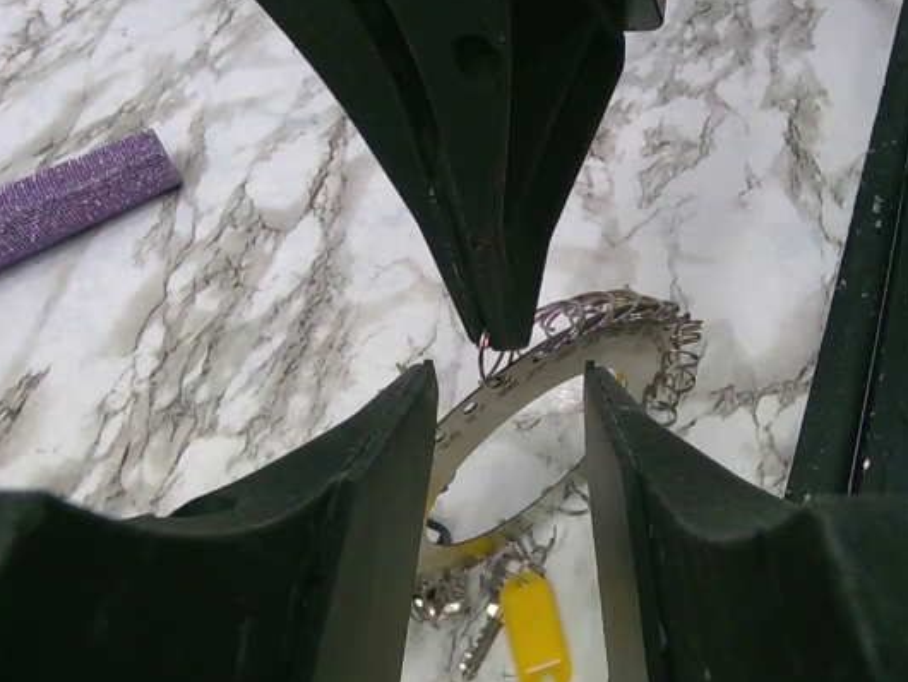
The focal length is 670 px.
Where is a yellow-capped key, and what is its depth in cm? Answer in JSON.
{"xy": [535, 629], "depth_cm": 27.6}
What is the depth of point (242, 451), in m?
0.328
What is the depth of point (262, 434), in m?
0.332
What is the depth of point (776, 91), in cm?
44.0
